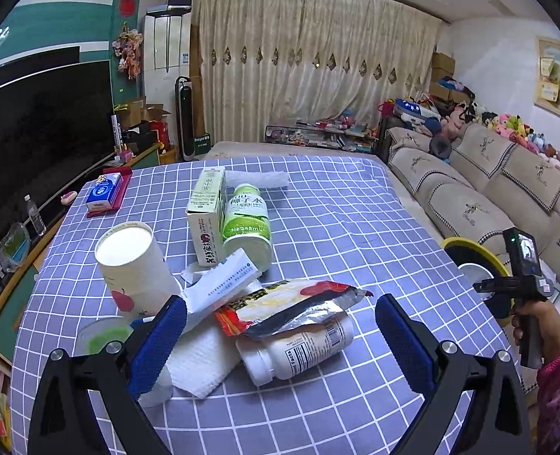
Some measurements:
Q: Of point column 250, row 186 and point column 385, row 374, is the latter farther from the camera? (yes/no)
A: no
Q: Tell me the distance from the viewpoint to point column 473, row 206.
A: approximately 994 millimeters
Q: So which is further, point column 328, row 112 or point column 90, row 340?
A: point column 328, row 112
